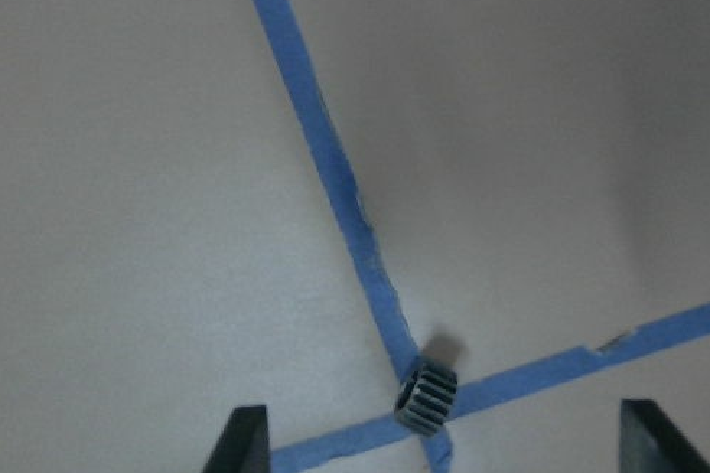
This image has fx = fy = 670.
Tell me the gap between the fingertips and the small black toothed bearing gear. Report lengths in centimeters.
4.9 cm
